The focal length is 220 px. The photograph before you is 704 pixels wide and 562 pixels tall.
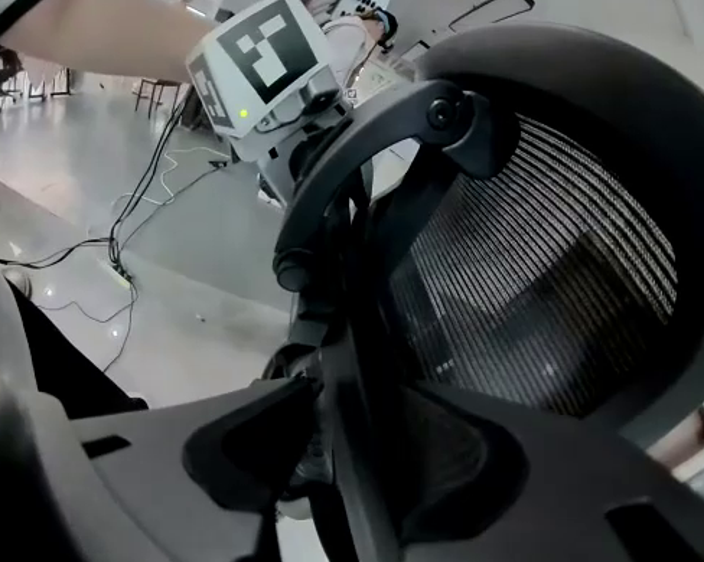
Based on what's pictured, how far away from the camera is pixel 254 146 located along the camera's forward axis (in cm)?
14.4

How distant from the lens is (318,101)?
0.13m

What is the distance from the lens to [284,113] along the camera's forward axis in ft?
0.44

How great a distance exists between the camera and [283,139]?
0.15m

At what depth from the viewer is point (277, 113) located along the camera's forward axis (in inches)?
5.14

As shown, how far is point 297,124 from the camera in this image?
154 mm

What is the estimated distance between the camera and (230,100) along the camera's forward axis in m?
0.10

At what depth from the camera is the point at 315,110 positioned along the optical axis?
0.481 feet
